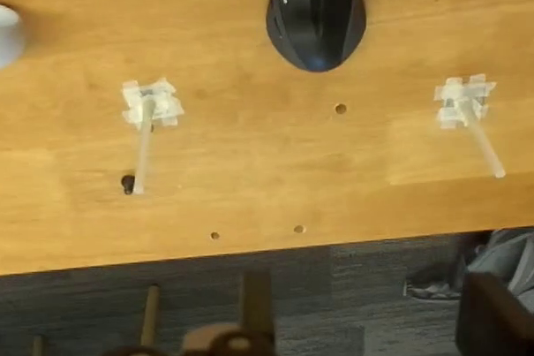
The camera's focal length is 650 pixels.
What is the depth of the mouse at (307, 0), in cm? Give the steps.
Physical span: about 6.6 cm
Edges: (269, 0), (363, 0)
Span in the image = 363 - 269 = 94 px
Distance from the camera = focal length * physical span / span in the image = 650 * 6.6 / 94 = 45.6 cm
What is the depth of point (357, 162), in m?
0.566
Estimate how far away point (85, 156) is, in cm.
55.7
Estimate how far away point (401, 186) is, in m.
0.583
